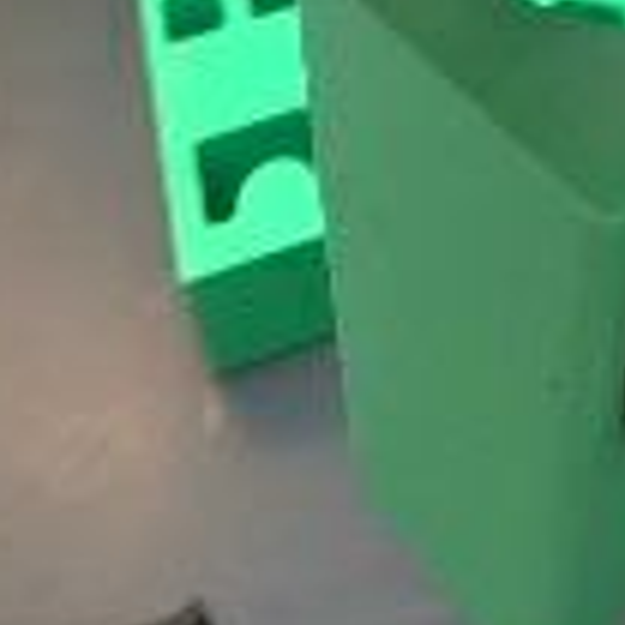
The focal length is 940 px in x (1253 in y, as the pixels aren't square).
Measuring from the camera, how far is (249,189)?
0.398 metres

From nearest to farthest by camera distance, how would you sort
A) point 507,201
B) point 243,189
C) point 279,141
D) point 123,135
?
point 507,201, point 243,189, point 279,141, point 123,135

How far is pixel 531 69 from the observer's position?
11.6cm

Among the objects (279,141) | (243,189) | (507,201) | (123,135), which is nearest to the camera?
(507,201)

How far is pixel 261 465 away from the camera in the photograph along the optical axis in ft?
1.298

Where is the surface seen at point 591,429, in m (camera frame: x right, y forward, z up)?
(0.040, 0.130, -0.013)

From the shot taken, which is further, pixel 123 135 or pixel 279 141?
pixel 123 135

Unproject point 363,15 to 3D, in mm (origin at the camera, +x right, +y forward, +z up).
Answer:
(7, 128, 29)

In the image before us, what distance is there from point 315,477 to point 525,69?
0.930ft

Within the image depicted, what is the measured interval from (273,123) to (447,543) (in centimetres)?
25.9

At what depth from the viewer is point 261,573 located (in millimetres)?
373

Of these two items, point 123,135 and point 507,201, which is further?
point 123,135

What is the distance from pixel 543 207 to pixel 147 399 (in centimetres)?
32.5

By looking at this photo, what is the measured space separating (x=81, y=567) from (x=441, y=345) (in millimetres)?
272

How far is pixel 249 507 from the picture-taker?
38.7 centimetres

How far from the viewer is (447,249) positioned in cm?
13.6

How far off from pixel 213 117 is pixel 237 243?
0.057 meters

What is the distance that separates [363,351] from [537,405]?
0.048 meters

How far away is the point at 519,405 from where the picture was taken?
0.138 metres

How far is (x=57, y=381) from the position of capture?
1.417ft

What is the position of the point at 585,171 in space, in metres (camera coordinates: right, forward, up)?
(0.033, 0.109, 0.013)

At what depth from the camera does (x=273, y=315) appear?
1.325 feet
